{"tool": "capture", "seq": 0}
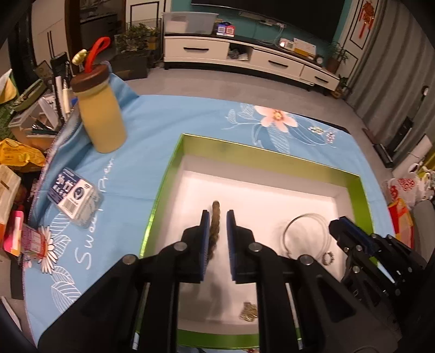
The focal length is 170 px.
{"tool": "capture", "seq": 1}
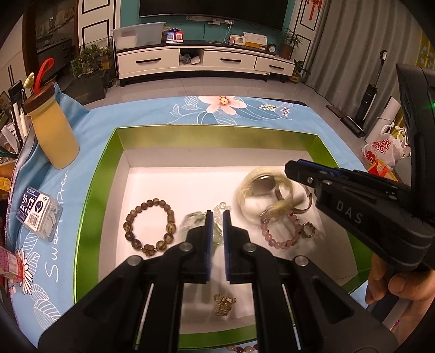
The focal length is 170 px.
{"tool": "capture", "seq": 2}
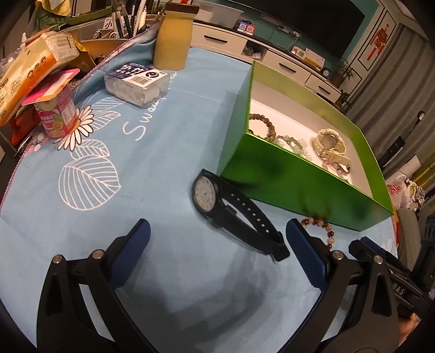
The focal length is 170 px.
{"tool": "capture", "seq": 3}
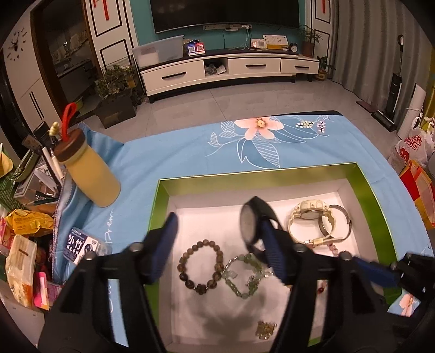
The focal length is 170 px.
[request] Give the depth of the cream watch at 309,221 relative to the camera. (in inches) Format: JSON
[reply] {"answer_in": 8.2}
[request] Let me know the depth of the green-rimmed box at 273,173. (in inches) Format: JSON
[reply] {"answer_in": 7.4}
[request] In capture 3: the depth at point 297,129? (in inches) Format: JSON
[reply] {"answer_in": 13.9}
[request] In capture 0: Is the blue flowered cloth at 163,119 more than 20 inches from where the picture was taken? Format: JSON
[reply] {"answer": false}
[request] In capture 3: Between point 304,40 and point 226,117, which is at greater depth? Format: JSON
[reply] {"answer": "point 304,40"}
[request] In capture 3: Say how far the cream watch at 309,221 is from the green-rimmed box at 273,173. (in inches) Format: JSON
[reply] {"answer_in": 3.9}
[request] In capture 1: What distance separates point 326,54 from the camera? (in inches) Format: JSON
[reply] {"answer_in": 62.3}
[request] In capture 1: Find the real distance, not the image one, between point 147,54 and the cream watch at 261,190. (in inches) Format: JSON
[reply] {"answer_in": 63.2}
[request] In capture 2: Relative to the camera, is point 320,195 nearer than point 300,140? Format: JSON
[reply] {"answer": true}
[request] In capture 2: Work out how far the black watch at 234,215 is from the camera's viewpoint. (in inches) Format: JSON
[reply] {"answer_in": 5.0}
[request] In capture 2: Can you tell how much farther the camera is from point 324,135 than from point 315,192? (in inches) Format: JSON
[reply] {"answer_in": 5.0}
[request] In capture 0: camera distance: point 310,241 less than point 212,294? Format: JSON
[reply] {"answer": false}
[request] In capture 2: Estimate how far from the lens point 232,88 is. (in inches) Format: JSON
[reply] {"answer_in": 11.4}
